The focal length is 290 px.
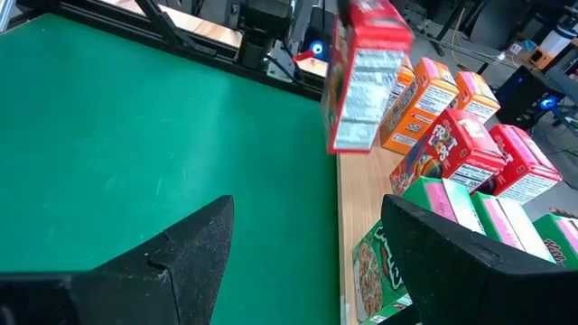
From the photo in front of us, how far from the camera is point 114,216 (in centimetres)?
29.7

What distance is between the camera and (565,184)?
2.38 metres

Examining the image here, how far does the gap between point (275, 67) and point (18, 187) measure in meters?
0.41

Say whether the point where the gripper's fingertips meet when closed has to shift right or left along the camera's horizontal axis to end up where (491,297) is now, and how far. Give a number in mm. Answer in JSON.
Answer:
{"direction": "right", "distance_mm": 30}

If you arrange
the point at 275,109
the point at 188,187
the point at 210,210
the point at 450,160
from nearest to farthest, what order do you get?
the point at 210,210
the point at 450,160
the point at 188,187
the point at 275,109

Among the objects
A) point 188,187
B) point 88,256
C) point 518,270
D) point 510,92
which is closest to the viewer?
point 518,270

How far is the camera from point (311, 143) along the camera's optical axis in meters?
0.47

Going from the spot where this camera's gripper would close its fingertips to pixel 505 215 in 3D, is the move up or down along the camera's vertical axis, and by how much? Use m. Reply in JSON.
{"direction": "down", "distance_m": 0.022}

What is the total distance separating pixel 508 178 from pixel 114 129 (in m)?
0.46

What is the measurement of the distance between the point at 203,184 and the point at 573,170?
133.93 inches

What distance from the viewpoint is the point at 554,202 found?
2.15 metres

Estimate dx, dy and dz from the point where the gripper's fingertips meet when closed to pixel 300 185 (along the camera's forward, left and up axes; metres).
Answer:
(0.294, -0.007, -0.016)

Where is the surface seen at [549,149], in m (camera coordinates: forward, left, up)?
(2.696, -2.437, 0.103)

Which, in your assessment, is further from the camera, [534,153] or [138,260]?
[534,153]

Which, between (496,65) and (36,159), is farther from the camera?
(496,65)

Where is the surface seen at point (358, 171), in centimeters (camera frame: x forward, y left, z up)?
(38.9, -9.4, -1.5)

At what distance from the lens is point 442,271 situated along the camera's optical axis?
0.238 ft

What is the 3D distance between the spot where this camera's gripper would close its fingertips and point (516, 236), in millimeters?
177

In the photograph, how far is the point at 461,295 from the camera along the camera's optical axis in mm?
66

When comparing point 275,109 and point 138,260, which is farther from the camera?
point 275,109

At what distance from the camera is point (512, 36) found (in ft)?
12.45

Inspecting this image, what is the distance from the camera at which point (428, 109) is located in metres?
0.39

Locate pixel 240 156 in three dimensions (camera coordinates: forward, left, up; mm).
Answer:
(405, 64, 5)

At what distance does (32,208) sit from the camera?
0.28 m

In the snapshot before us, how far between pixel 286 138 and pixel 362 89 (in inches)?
9.57

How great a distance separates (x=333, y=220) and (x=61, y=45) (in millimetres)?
490

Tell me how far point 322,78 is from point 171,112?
1.016ft
